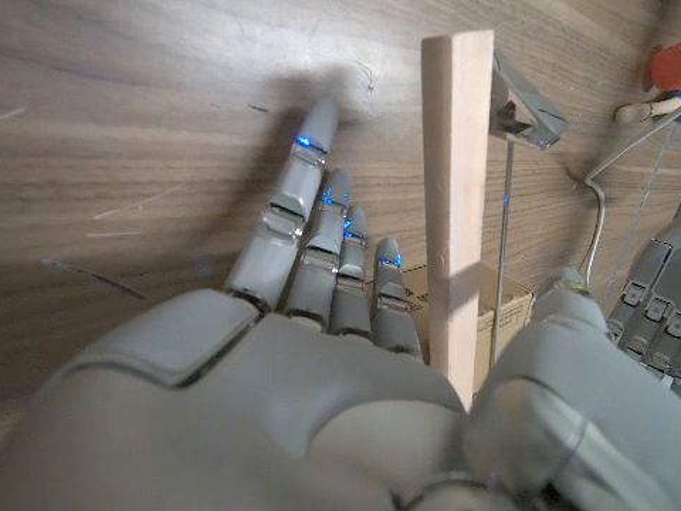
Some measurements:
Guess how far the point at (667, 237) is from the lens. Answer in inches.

The camera is 12in from the point at (667, 237).

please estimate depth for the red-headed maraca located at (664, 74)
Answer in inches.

12in from the camera.

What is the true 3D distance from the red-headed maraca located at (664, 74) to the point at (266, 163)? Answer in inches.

It's about 17in.

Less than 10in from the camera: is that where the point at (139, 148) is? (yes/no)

Yes.

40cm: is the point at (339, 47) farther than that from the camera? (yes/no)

No.

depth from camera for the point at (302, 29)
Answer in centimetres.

Looks like 15cm.

